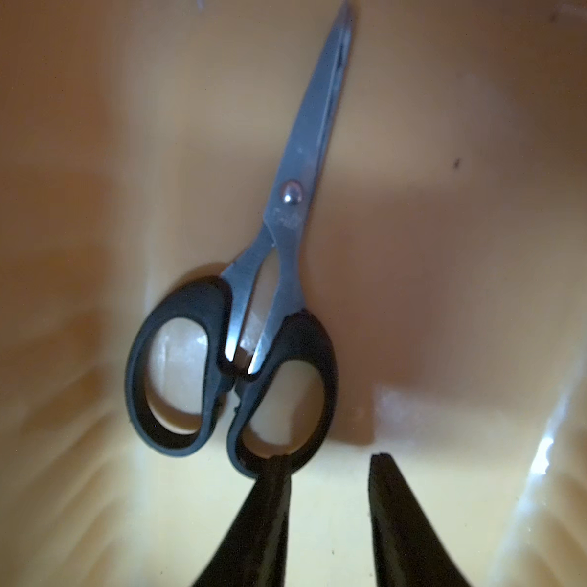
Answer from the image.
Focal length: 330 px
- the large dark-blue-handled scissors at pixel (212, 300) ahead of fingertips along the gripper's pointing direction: 0.017m
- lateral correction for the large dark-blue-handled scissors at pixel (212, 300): Left
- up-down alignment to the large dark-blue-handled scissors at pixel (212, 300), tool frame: Up 0.045m
